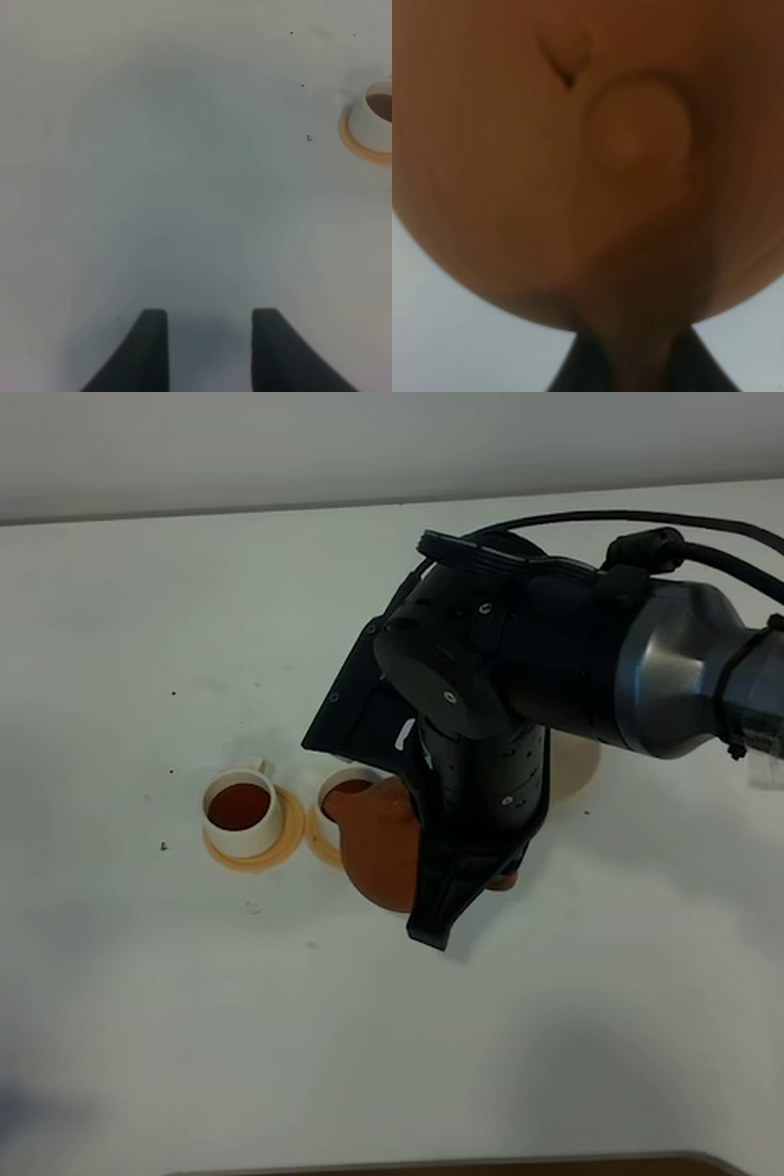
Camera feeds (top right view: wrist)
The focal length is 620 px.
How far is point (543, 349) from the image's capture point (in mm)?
231

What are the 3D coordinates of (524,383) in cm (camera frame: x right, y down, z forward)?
(-2.4, 7.0, 23.5)

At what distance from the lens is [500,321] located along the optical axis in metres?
0.225

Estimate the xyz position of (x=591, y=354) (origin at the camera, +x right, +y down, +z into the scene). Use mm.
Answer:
(1, 26, 104)

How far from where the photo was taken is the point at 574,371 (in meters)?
0.099

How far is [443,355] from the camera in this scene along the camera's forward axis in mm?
226

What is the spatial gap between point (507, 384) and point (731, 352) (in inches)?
3.35

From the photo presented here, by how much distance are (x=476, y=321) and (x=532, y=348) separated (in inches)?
0.92

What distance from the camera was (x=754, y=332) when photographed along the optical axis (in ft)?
0.776

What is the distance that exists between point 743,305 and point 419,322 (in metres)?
0.117

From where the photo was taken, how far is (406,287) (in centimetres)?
21.6

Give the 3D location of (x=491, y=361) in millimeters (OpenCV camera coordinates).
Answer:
(-35, 60, 230)

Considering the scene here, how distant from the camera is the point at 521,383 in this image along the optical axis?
0.235m

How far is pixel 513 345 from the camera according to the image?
229mm

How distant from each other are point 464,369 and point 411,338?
0.023 m

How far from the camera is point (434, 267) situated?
0.702 ft
